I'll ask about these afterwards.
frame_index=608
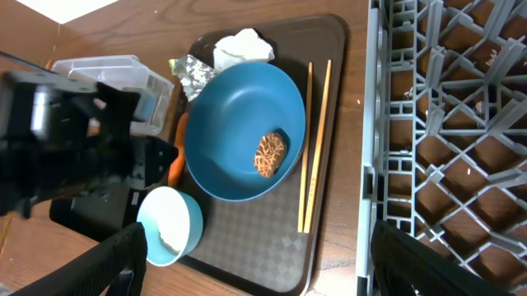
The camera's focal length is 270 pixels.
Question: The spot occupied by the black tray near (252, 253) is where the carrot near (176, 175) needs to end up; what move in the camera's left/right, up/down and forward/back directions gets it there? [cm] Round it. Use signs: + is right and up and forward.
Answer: [+14, -10, -9]

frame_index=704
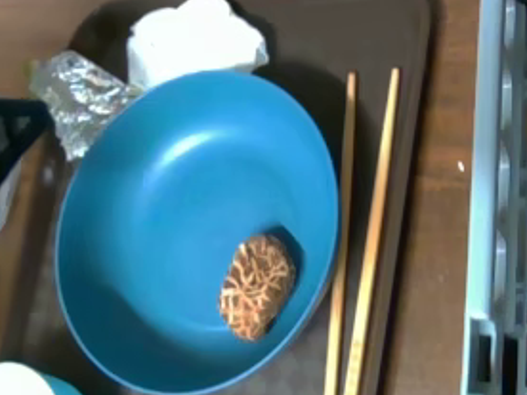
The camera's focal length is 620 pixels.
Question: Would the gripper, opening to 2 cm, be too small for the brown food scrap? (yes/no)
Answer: yes

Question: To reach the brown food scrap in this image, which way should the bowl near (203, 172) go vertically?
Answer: down

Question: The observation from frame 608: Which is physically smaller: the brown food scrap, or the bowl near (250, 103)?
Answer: brown food scrap

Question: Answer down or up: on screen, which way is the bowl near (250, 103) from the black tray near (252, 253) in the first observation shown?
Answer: up

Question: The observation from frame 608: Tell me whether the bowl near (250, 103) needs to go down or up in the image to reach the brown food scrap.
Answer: down

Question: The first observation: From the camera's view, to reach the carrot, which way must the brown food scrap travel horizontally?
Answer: left

